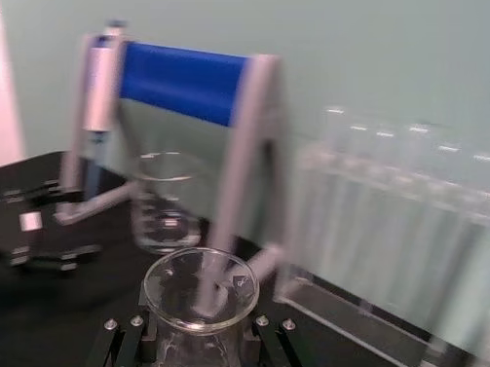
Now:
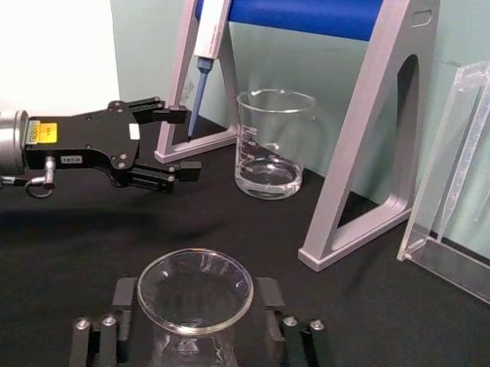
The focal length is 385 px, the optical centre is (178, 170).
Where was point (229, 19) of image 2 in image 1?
[119, 96]
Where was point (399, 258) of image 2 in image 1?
[279, 301]
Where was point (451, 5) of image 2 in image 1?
[296, 90]
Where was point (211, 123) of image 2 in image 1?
[113, 174]
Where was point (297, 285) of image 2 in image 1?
hidden
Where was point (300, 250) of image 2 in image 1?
[196, 307]
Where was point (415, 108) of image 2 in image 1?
[278, 175]
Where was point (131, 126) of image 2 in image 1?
[28, 215]
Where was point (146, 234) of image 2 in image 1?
[52, 309]
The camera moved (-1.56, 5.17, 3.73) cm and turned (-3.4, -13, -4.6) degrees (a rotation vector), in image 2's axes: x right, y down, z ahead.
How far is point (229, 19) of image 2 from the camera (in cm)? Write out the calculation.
Same point in image 1: (119, 96)
Lens distortion: small
Without the rotation = (119, 96) rotated by (3.4, 13, 4.6) degrees = (214, 72)
Shift in y = 72 - 19 = 53 px
Pixels from centre = 72 - 170 = -98 px
Depth = (focal length × move down - pixels from centre × move ahead) / shift = (385 × 5.17 - (-98) × 3.73) / 53 = (1990.45 - (-365.54)) / 53 = 2355.99 / 53 = 44.5 cm
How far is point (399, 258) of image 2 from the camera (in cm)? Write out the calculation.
Same point in image 1: (279, 301)
Lens distortion: small
Without the rotation = (279, 301) rotated by (3.4, 13, 4.6) degrees = (366, 298)
Shift in y = 298 - 258 = 40 px
Pixels from centre = 298 - 170 = 128 px
Depth = (focal length × move down - pixels from centre × move ahead) / shift = (385 × 5.17 - 128 × 3.73) / 40 = (1990.45 - 477.44) / 40 = 1513.01 / 40 = 37.8 cm
